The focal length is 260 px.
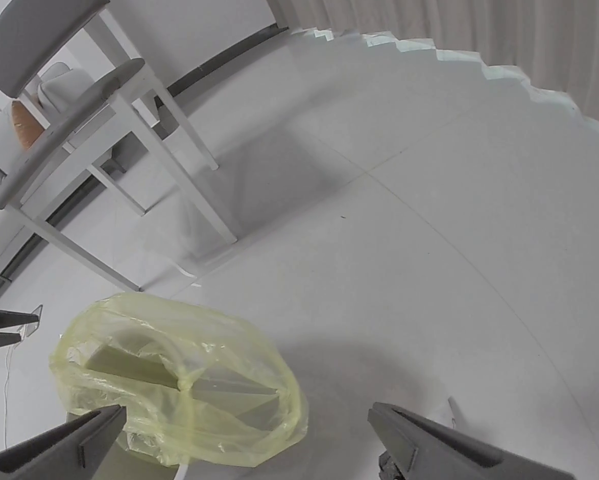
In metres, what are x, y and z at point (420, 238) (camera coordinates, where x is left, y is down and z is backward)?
(-0.233, -0.007, -0.505)

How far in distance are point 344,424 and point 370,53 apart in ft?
4.51

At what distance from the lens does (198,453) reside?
0.17m

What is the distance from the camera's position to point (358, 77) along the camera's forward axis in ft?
3.18

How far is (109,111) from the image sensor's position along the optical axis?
1.152 ft

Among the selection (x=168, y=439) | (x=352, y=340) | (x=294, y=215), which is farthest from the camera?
(x=294, y=215)

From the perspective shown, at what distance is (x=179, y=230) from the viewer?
75.0 cm

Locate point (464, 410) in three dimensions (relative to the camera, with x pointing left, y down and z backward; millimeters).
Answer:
(-254, 234, -315)

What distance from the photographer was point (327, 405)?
374mm

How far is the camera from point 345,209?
1.967 ft

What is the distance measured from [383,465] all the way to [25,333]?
4.763 ft

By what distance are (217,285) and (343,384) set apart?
0.35 meters

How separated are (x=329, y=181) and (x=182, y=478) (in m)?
0.64

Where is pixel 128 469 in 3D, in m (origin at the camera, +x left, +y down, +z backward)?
(0.225, 0.317, -0.231)

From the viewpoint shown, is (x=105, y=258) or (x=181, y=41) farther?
(x=181, y=41)

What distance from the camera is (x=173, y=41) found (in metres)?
1.55

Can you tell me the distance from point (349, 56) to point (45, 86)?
1417 mm

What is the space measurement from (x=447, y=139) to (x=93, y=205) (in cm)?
158.6

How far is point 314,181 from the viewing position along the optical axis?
2.254 ft

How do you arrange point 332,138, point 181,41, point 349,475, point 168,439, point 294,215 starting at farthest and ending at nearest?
point 181,41
point 332,138
point 294,215
point 349,475
point 168,439

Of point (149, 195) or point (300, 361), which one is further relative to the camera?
point (149, 195)

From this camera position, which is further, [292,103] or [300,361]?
[292,103]

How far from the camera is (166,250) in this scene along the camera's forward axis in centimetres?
71.6
